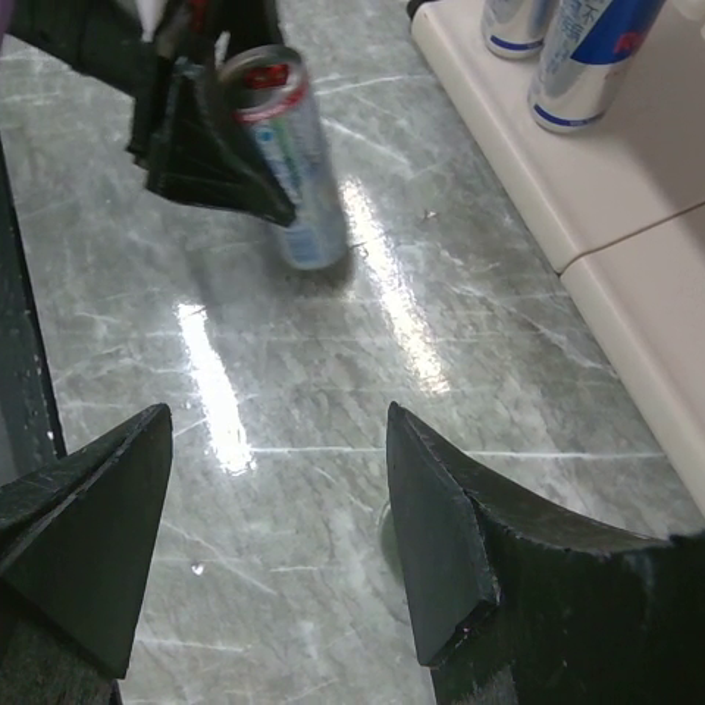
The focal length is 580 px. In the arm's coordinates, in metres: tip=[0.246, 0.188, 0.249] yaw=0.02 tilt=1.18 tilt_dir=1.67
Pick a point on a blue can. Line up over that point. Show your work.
Blue can: at (597, 37)
Where the gripper would land: (359, 483)
Offset right in the image ≈ 0.144 m
Offset up in the image ≈ 0.224 m
Image right, in the arm's axes = (cos(yaw), sin(yaw)) = (cos(0.02), sin(0.02)) = (1.000, 0.020)
Image up, in the arm's axes = (-sin(yaw), cos(yaw)) = (-0.020, 1.000)
Move = offset right × image right + offset up × image up = 0.144 × (1.000, 0.020) + 0.224 × (-0.020, 1.000) = (0.140, 0.227) m
New position = tip + move = (0.246, 0.188) + (0.140, 0.227) = (0.386, 0.415) m
Length of the move = √(0.140² + 0.227²) = 0.267 m
Lined up to begin with (within 0.02 m)? 0.267 ≥ 0.02, so no
